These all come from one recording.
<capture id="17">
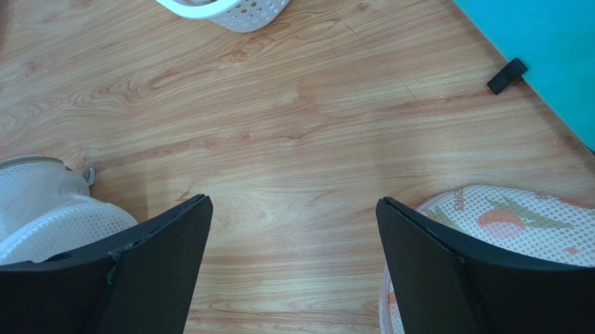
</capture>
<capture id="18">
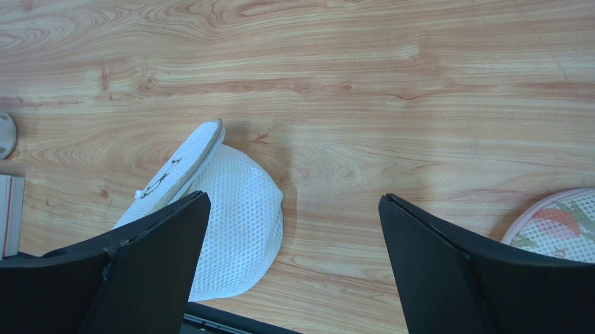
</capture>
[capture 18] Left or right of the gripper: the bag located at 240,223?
Looks like left.
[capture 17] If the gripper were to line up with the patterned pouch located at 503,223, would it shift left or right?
Looks like right.
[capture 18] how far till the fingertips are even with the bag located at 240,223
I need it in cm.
The bag located at 240,223: 5.2 centimeters.
